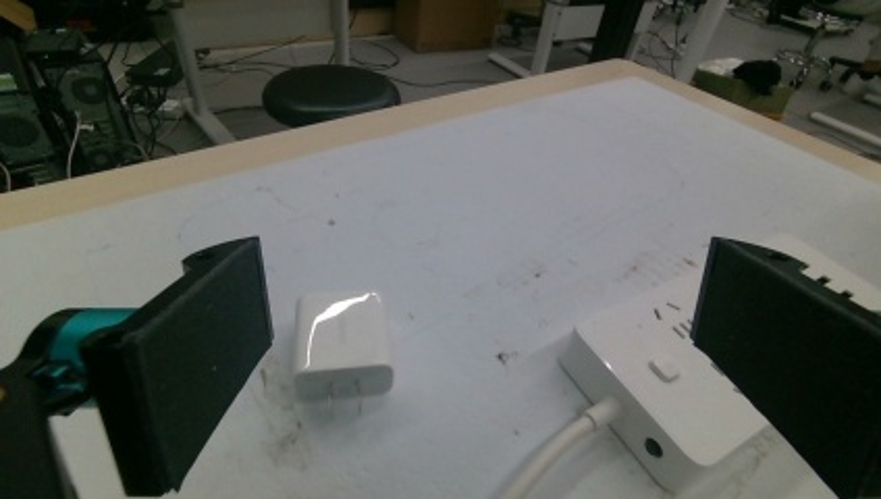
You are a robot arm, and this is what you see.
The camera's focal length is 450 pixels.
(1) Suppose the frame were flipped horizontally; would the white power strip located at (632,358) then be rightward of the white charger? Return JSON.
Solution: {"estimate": "no"}
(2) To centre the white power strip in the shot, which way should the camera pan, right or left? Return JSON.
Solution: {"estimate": "right"}
